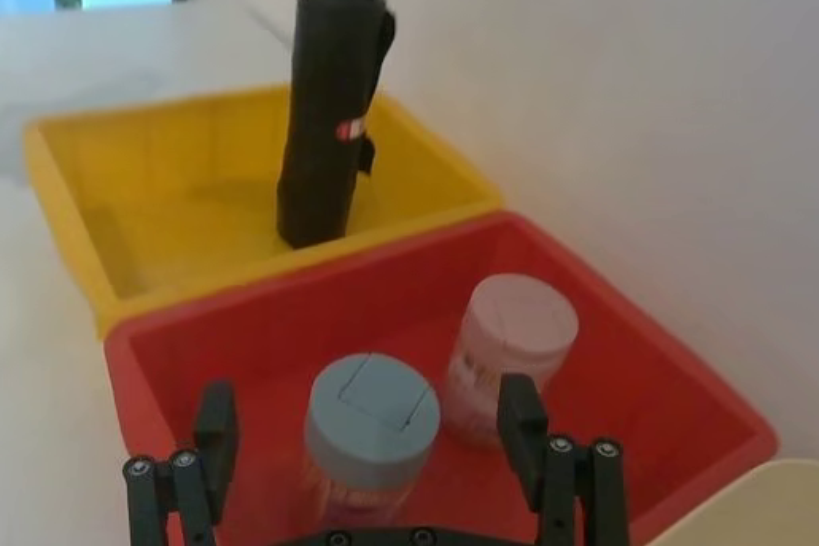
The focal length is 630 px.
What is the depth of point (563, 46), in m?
0.389
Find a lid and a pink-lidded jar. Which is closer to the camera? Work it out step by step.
Lid: pixel (372, 409), depth ≈ 23.1 cm
Pink-lidded jar: pixel (519, 328), depth ≈ 27.3 cm
Comparison: 23.1 < 27.3
Closer to the camera: lid
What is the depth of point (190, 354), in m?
0.285
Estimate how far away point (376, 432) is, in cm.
22.4
